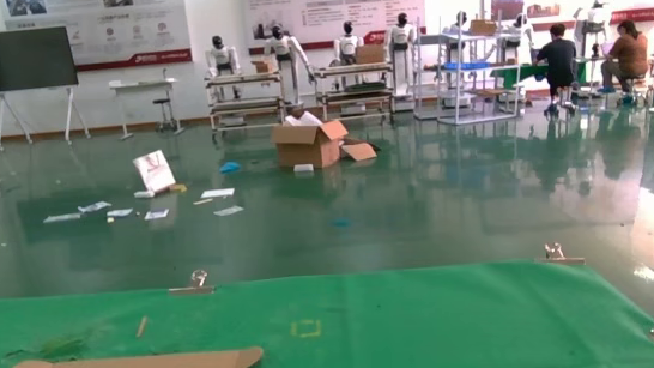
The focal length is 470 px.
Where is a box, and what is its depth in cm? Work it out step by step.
Location: (301, 144)
Opposite edges: (276, 148), (340, 143)
Size in the image = sqrt((340 - 276)^2 + (148 - 143)^2) = 64 px
Real size: about 60.3 cm
Distance = focal length * real size / size in the image = 470 * 60.3 / 64 = 442.8 cm
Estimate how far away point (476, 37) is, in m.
5.970
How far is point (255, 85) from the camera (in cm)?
663.8
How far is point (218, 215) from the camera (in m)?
3.509
